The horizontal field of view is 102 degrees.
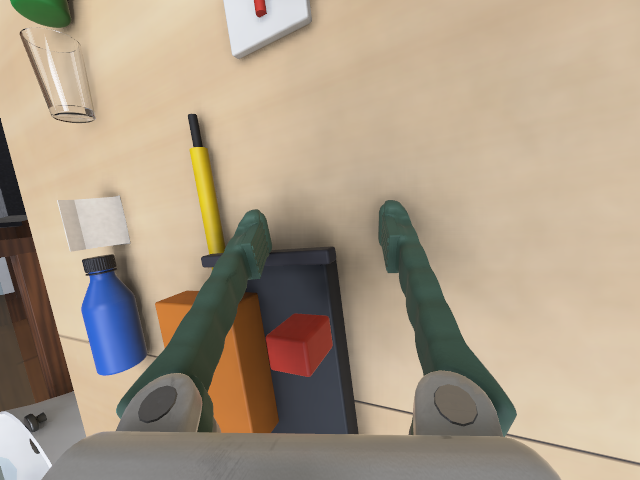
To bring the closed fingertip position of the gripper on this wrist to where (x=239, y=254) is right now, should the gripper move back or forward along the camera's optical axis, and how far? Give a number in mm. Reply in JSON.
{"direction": "back", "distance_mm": 36}

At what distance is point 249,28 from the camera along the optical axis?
194mm

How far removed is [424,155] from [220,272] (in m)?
0.140

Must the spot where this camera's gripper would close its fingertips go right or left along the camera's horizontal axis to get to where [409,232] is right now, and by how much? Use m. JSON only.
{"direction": "right", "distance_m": 0.046}

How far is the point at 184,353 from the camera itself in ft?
0.281

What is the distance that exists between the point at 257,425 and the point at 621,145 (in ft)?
0.940

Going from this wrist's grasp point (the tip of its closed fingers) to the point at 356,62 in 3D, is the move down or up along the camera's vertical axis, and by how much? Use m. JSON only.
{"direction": "up", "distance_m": 0.111}

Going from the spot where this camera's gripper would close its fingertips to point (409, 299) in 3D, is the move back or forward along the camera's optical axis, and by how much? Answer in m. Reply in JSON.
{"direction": "back", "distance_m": 0.067}

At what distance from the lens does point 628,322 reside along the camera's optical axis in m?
0.136

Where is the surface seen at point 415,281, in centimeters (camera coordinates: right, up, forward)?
(3.9, -1.7, 10.6)

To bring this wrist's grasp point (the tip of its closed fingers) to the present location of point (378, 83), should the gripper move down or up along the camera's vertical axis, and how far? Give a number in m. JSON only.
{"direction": "up", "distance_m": 0.095}

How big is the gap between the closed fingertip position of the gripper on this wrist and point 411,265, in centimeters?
7.5

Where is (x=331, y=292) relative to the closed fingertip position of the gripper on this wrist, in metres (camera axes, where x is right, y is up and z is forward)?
(0.006, -0.047, 0.014)

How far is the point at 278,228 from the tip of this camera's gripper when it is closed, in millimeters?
60

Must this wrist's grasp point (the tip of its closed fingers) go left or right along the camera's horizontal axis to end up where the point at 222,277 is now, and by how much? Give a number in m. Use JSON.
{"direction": "left", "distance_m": 0.048}

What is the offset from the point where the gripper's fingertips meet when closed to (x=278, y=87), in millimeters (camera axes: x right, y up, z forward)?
(-34, 110, 24)

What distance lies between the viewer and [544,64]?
0.439 feet

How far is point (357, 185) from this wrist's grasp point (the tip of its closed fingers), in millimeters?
41

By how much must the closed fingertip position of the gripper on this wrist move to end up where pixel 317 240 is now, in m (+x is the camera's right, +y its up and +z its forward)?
(-0.004, -0.008, 0.032)

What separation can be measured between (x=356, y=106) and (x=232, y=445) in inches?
7.41
